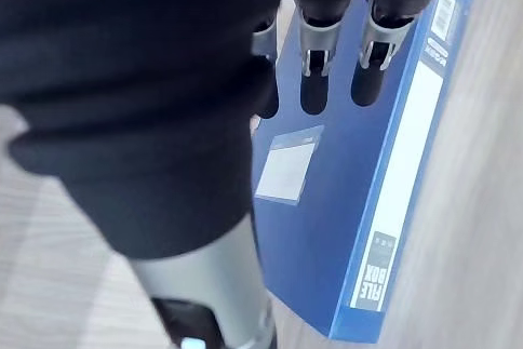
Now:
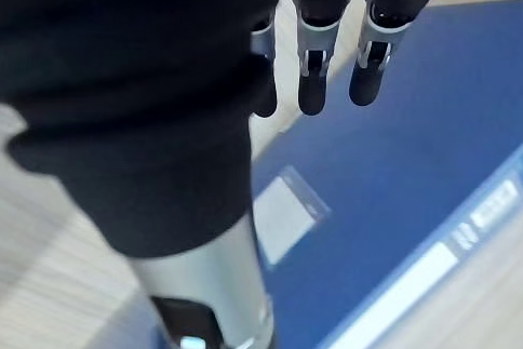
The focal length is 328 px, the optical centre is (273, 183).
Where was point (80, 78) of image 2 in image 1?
on the gripper
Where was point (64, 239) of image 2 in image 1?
[100, 294]
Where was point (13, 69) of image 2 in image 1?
on the gripper
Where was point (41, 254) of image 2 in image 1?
[86, 314]
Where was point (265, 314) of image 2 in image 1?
on the gripper
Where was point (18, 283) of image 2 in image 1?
[77, 347]
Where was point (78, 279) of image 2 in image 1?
[125, 325]
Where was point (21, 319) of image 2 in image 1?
out of view
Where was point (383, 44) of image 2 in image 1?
on the gripper
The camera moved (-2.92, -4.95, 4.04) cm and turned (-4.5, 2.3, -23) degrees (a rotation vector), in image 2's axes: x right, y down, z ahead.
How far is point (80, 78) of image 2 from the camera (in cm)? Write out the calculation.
Same point in image 1: it moves with the camera, so can't triangulate
Depth by eye ≈ 4.6 cm
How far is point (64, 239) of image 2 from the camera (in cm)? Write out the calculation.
Same point in image 1: (100, 294)
Lens distortion: small
With the camera's turn undone = (100, 294) rotated by (4.5, -2.3, 23) degrees = (61, 190)
Disparity in y = 190 - 239 = -49 px
Pixels from centre = 190 - 183 = 7 px
Depth = (focal length · move down - pixels from centre · move ahead) / disparity = (328 · (-4.95) - 7 · 4.04) / (-49) = (-1623.6 - 28.28) / (-49) = -1651.88 / (-49) = 33.7 cm
